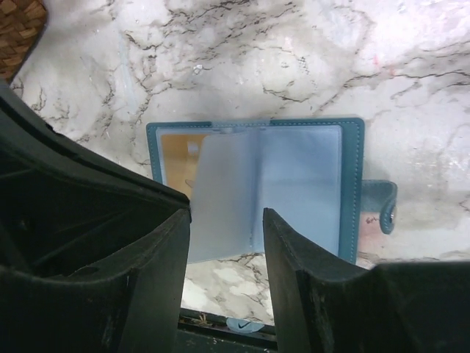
The distance separating the gold credit card at [180, 148] from the fingertips is 8.5 centimetres.
